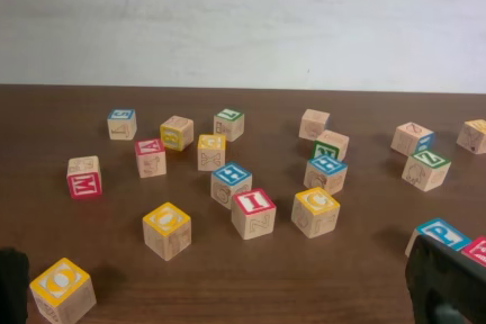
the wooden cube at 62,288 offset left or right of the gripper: 97mm left
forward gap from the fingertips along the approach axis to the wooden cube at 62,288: 106mm
